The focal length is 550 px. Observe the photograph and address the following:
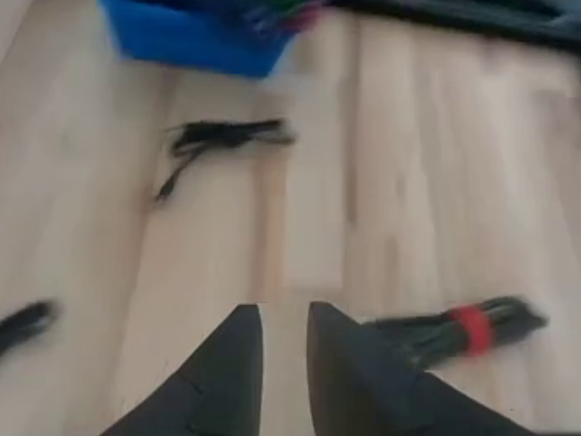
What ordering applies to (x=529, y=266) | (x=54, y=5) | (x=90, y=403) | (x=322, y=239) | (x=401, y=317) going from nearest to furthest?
(x=90, y=403) → (x=401, y=317) → (x=322, y=239) → (x=529, y=266) → (x=54, y=5)

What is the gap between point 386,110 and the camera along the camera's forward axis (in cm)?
47.6

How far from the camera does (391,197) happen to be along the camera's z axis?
421mm

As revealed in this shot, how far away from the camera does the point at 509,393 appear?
35.1cm

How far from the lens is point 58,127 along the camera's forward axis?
386mm

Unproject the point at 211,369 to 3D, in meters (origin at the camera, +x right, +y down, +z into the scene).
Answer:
(-0.011, 0.021, 0.073)

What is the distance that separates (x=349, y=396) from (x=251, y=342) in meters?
0.016

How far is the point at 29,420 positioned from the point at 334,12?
1.461ft

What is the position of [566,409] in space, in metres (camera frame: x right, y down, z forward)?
(0.171, 0.120, 0.354)

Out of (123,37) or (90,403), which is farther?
(123,37)

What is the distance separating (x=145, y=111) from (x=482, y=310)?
0.910 ft

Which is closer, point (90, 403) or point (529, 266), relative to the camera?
point (90, 403)

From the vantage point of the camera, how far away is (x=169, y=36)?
1.374 feet

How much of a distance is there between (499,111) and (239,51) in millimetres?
242

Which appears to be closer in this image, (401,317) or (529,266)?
(401,317)

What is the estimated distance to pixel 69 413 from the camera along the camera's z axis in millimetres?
280

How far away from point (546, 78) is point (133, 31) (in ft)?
1.285

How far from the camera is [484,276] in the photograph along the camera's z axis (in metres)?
0.398

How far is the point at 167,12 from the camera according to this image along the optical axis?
15.68 inches

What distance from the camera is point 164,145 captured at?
1.311 ft

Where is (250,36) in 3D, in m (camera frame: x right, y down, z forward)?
(-0.032, -0.137, 0.415)

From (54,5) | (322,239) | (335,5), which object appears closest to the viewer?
(322,239)

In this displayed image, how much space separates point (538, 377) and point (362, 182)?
0.177 m
